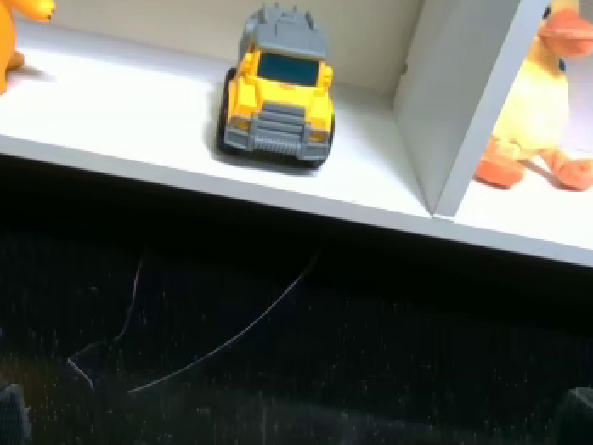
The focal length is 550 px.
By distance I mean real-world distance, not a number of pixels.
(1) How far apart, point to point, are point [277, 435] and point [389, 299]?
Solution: 15.1 centimetres
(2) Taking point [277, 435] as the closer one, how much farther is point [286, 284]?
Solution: 10.8 centimetres
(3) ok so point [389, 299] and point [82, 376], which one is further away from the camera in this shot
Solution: point [389, 299]
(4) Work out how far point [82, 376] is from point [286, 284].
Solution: 15.2 centimetres
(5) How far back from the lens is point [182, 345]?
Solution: 31.1 centimetres
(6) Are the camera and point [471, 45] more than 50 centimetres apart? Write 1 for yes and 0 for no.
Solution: 0
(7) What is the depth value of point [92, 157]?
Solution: 29.0 centimetres
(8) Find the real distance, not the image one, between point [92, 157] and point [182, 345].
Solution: 11.7 centimetres
